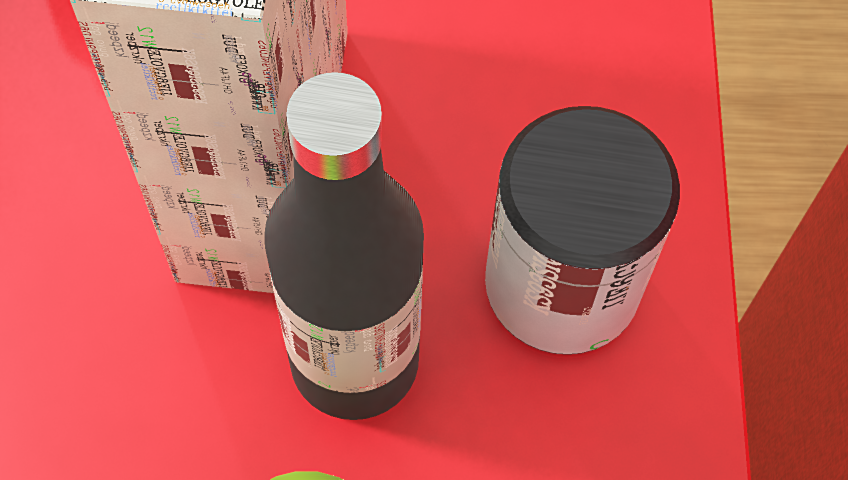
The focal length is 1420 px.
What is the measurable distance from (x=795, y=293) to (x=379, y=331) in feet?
2.464

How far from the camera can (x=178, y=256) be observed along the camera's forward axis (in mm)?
645

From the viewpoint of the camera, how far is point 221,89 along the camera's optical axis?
0.501 meters

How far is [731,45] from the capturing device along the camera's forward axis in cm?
169.2

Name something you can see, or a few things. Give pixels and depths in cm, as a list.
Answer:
- can (578, 227): 56.9 cm

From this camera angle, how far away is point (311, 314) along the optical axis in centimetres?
53.5

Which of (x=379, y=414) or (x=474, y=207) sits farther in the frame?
(x=474, y=207)

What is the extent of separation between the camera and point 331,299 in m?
0.520

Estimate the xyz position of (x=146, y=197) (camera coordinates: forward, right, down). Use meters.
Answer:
(0.591, -0.115, -0.018)

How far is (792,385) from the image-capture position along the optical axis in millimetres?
1228

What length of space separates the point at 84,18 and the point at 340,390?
21.2 cm

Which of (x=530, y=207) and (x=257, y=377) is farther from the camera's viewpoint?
(x=257, y=377)

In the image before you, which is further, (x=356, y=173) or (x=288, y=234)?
(x=288, y=234)

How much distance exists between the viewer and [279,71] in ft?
1.663

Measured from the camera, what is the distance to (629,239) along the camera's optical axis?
0.567 metres

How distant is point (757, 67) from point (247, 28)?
1306 mm

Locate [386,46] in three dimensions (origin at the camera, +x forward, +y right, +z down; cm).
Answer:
(73.1, -1.9, -9.9)

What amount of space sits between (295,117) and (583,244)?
0.529 feet
